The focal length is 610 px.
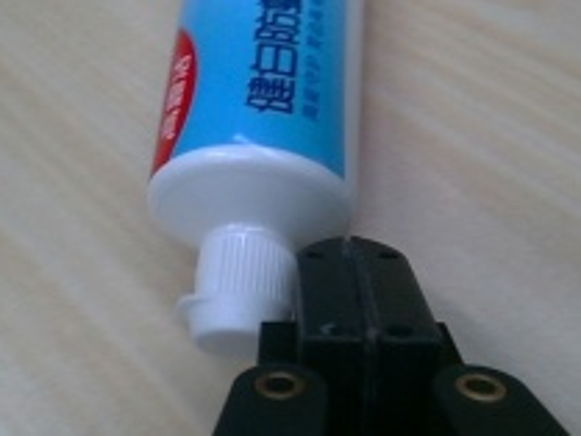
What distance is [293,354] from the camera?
0.080m

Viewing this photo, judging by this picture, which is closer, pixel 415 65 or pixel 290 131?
pixel 290 131

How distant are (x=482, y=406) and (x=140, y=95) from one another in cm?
11.2

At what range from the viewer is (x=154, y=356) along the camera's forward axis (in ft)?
0.389

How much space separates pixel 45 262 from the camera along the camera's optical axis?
0.421 feet

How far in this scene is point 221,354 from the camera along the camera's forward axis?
0.116 meters

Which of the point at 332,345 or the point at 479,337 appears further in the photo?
the point at 479,337

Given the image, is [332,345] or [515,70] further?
[515,70]

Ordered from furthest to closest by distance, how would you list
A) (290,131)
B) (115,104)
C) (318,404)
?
(115,104) > (290,131) > (318,404)

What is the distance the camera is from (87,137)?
143mm

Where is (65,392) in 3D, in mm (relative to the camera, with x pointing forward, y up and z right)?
(116, -34, -44)

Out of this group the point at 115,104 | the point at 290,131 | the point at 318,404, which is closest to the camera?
the point at 318,404

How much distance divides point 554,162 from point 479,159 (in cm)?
1.7

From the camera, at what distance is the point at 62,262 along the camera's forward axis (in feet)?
0.421

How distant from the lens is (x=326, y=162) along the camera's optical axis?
0.113 metres

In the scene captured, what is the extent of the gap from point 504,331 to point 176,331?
0.214ft

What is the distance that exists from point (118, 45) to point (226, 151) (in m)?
0.065

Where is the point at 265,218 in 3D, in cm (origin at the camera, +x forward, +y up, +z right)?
(10.8, 0.0, -0.4)

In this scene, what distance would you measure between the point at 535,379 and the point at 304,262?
0.056 meters

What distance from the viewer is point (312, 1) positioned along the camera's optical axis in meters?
0.127

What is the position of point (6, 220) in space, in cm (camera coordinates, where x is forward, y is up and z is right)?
(13.3, -0.1, -6.3)

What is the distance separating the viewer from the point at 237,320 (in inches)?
3.47
